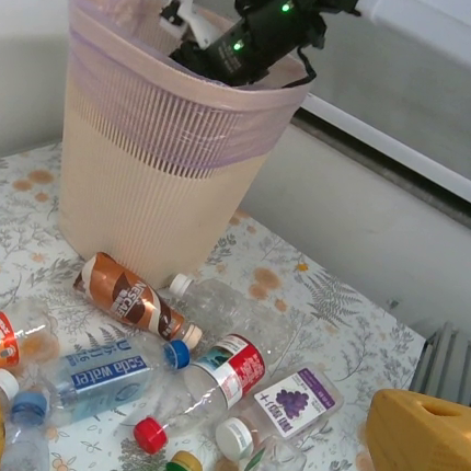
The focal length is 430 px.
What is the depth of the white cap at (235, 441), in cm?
41.0
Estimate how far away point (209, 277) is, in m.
0.65
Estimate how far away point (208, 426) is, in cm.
44.8
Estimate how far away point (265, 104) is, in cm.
40.5
